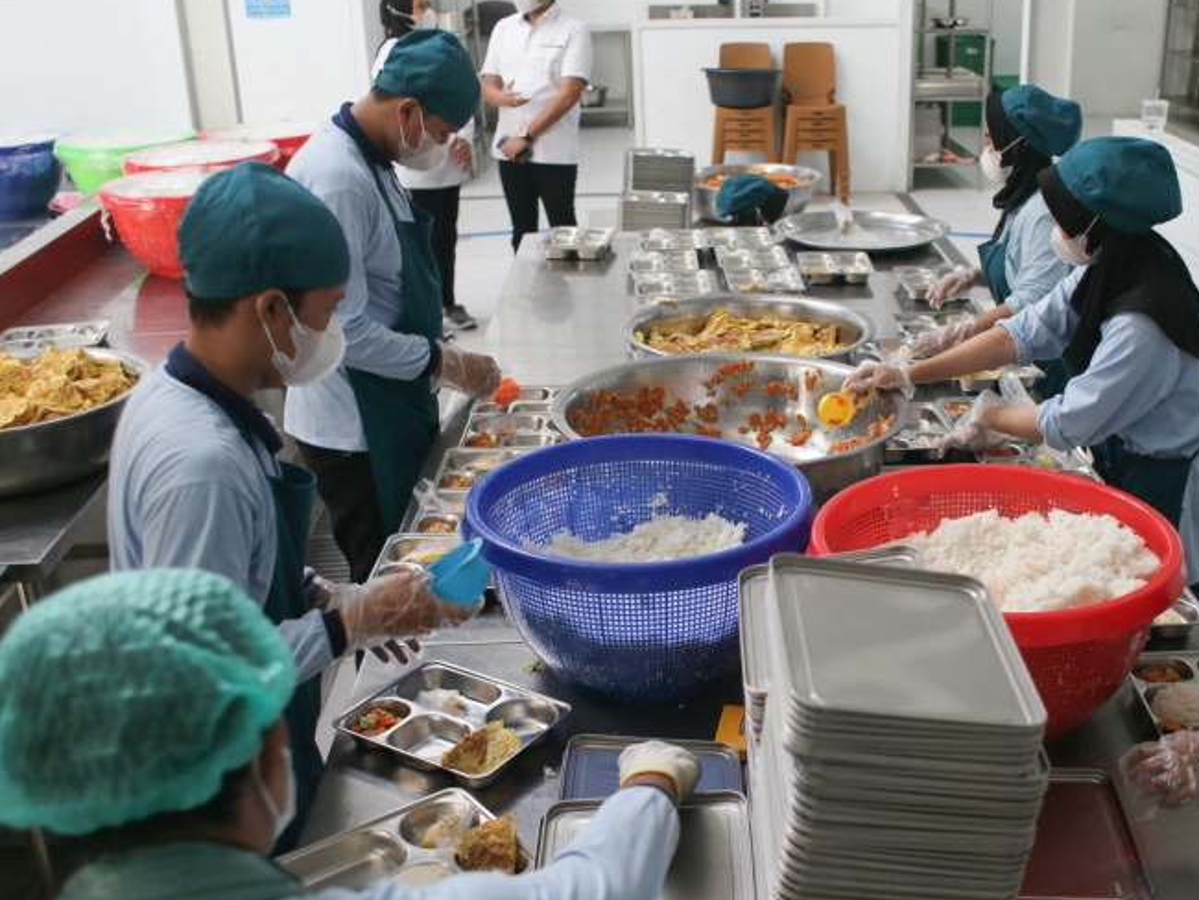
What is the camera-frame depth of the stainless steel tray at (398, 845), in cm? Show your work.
Edges: (305, 887), (489, 811)
Real size across the view: about 29.1 cm
Size in pixels = sqrt((489 - 305)^2 + (887 - 811)^2) = 199 px
Focal length: about 1170 px
Distance from the camera = focal length * real size / size in pixels = 1170 * 29.1 / 199 = 171.1 cm
